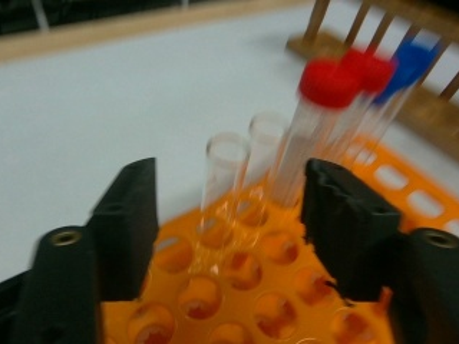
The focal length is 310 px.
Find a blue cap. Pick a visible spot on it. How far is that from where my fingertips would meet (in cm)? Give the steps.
Where the fingertips would meet: at (230, 190), depth ≈ 11.2 cm
Blue cap: at (413, 56), depth ≈ 14.3 cm
Ahead = object depth - fingertip depth = 14.3 - 11.2 = 3.1 cm
Right of the fingertips ≈ 8.8 cm
Down from the fingertips ≈ -6.1 cm
Distance = √(ahead² + right² + down²) = √(3.1² + 8.8² + (-6.1)²) = 11.1 cm
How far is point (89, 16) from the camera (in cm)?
174.4
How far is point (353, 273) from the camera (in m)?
0.075
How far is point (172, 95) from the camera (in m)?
0.301
